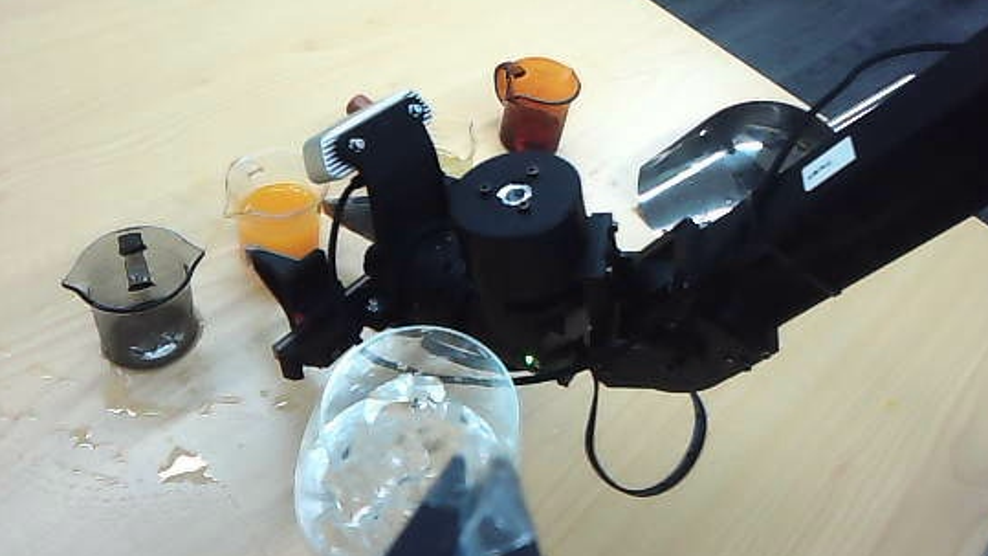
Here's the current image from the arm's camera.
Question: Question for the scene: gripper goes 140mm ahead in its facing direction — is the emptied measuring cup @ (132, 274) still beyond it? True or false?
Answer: True.

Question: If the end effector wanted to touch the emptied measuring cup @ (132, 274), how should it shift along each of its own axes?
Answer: Move the gripper 9.2in left, 8.2in down and 12.5in forward.

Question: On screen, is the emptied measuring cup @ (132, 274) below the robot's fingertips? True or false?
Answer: False.

